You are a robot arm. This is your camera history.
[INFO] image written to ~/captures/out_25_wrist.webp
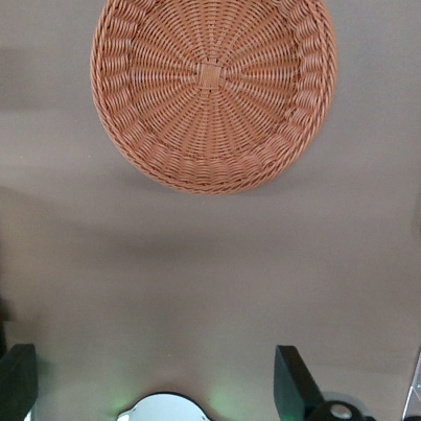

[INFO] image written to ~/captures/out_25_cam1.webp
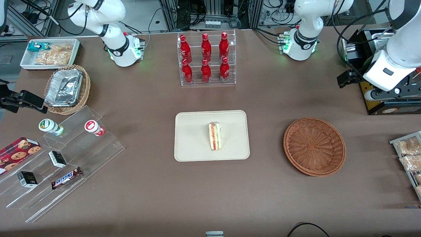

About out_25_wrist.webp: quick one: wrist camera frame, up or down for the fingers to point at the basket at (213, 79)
up
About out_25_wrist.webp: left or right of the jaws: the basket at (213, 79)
right
